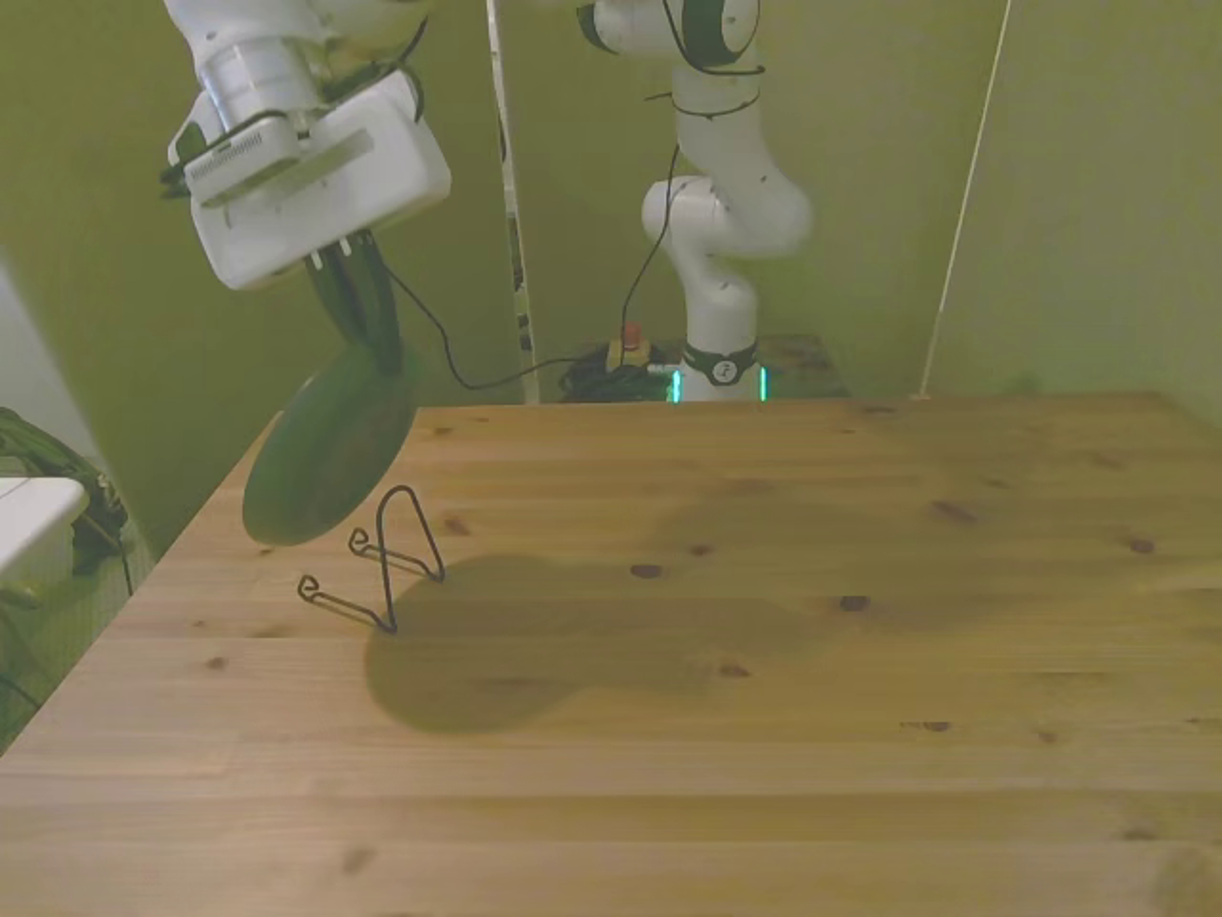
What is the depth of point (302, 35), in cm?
49.5
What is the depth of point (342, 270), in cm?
52.9
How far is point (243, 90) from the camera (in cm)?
47.6
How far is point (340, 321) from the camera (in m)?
0.542
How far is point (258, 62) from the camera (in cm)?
47.4
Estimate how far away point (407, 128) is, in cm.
47.9
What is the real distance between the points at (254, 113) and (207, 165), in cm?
6.9
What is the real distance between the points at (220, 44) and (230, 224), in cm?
11.8
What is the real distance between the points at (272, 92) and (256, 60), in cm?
2.1
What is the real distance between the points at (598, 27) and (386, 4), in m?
0.399
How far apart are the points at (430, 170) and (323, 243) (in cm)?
11.5
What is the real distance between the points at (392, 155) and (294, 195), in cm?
8.4
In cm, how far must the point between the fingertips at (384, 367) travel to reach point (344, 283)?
6.6
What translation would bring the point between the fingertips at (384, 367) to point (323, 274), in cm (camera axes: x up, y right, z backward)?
6.5, -3.8, 2.1
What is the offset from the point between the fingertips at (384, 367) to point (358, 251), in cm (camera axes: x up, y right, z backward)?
7.8, -0.9, 3.4
